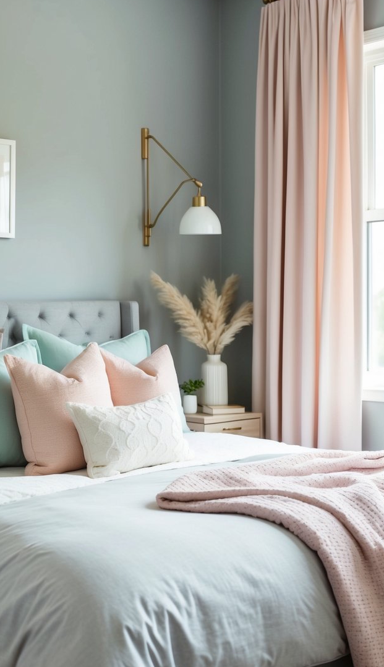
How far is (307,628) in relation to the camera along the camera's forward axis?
1845 mm

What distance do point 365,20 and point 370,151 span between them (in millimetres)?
603

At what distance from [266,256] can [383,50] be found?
3.74ft

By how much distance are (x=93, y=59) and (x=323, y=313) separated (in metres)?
1.66

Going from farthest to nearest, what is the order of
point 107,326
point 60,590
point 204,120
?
point 204,120 > point 107,326 > point 60,590

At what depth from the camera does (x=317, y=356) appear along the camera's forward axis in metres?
3.97

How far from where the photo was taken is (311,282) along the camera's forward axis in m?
3.92

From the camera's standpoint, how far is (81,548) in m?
1.78

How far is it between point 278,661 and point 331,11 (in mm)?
3116

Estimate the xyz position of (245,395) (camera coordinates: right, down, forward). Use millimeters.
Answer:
(301, 350, 4605)

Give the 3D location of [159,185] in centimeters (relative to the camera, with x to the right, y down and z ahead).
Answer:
(-17, -78, 430)

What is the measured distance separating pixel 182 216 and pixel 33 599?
9.60ft

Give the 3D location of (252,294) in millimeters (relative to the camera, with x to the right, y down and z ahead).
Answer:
(338, -217, 4545)

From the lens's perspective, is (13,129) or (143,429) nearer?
(143,429)

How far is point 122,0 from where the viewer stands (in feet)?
13.5

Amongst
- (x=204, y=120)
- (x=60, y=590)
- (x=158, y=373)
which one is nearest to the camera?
(x=60, y=590)

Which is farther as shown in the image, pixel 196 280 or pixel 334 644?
pixel 196 280

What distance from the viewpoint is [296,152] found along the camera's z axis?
404cm

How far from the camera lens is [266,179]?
424 cm

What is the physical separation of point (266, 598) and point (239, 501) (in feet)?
1.13

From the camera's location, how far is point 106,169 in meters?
4.04

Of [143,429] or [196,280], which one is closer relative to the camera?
[143,429]

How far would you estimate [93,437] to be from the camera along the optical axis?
2.72m
